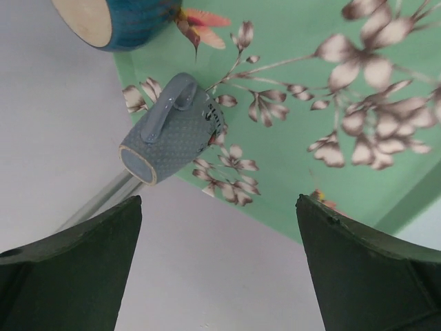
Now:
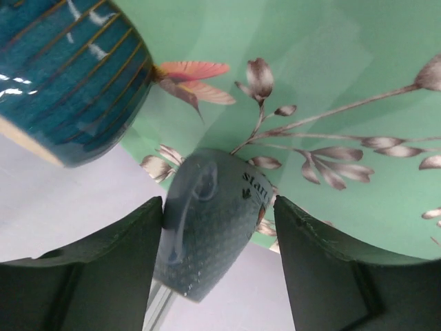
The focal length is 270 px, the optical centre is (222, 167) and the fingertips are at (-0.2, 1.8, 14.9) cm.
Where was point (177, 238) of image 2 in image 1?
[157, 124]
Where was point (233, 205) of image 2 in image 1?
[198, 119]
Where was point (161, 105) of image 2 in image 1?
[168, 41]
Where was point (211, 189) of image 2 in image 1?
[187, 103]
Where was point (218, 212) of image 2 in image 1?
[188, 121]
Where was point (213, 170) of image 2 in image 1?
[193, 89]
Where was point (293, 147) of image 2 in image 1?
[249, 88]
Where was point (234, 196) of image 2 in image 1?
[200, 115]
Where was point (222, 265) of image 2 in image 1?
[180, 158]
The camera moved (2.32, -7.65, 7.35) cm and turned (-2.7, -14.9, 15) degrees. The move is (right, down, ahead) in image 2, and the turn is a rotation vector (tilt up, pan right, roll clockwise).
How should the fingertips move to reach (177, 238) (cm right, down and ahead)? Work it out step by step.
In image 1: (157, 124)
Lens distortion: small
Corrected for the turn = (157, 124) rotated by (2.7, 14.9, -15) degrees = (217, 121)
Disparity in y = 121 − 238 = -117 px
Pixels from centre = 121 − 167 = -46 px
Depth = (focal length × move down − pixels from centre × move ahead) / disparity = (270 × (-7.65) − (-46) × 7.35) / (-117) = (-2065.5 − (-338.1)) / (-117) = -1727.4 / (-117) = 14.8 cm
Right of the camera = (x − centre x) × depth / focal length = (177 − 222) × 14.8 / 270 = -2.5 cm
Down from the camera = (y − centre y) × depth / focal length = (238 − 167) × 14.8 / 270 = 3.9 cm
From the fingertips = (right, down, depth) − fingertips = (-2.5, 3.9, 14.8) − (-0.2, 1.8, 14.9) = (-2.3, 2.1, -0.1) cm
Between the fingers? maybe
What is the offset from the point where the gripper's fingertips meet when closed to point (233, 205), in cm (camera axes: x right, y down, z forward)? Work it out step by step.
In image 1: (198, 119)
Lens distortion: small
Corrected for the turn = (198, 119) rotated by (2.7, 14.9, -15) degrees = (254, 104)
Disparity in y = 104 − 205 = -101 px
Pixels from centre = 104 − 167 = -63 px
Depth = (focal length × move down − pixels from centre × move ahead) / disparity = (270 × (-7.65) − (-63) × 7.35) / (-101) = (-2065.5 − (-463.05)) / (-101) = -1602.45 / (-101) = 15.9 cm
Right of the camera = (x − centre x) × depth / focal length = (233 − 222) × 15.9 / 270 = 0.6 cm
Down from the camera = (y − centre y) × depth / focal length = (205 − 167) × 15.9 / 270 = 2.2 cm
From the fingertips = (right, down, depth) − fingertips = (0.6, 2.2, 15.9) − (-0.2, 1.8, 14.9) = (0.8, 0.4, 1.0) cm
Between the fingers? maybe
